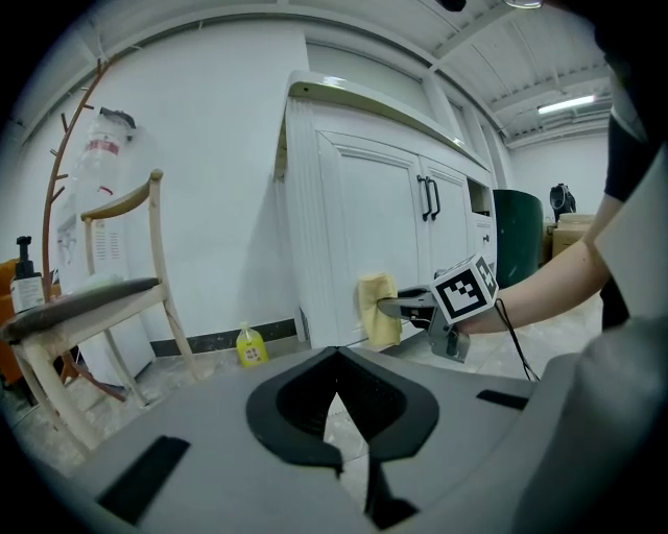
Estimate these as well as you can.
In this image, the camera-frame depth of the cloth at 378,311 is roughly 30.5cm.
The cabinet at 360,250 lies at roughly 31.0cm from the camera.
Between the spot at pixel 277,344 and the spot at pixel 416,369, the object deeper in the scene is the spot at pixel 277,344.
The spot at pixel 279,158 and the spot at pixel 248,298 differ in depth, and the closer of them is the spot at pixel 279,158.
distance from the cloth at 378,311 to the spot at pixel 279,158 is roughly 56.0cm
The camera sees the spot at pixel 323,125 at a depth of 25.2cm.
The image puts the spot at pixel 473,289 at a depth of 15.4cm.
